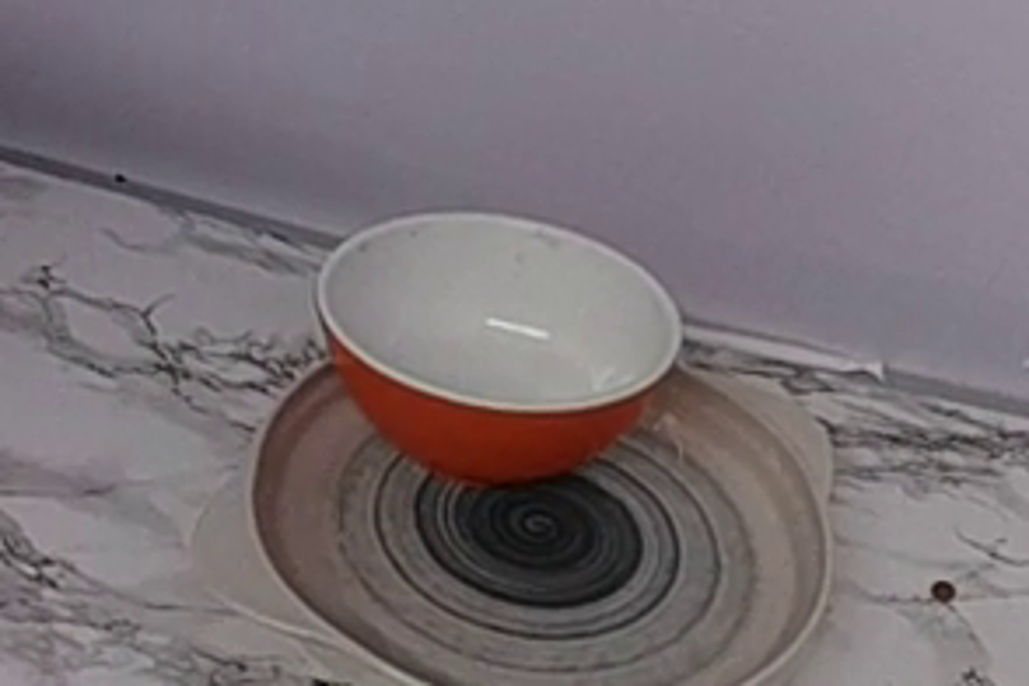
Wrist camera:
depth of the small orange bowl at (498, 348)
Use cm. Around 41.8 cm.
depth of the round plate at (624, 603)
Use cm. Around 35.2 cm.
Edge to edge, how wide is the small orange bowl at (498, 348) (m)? Around 0.110 m.
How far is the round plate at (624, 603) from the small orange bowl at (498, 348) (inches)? Around 4.2 in.
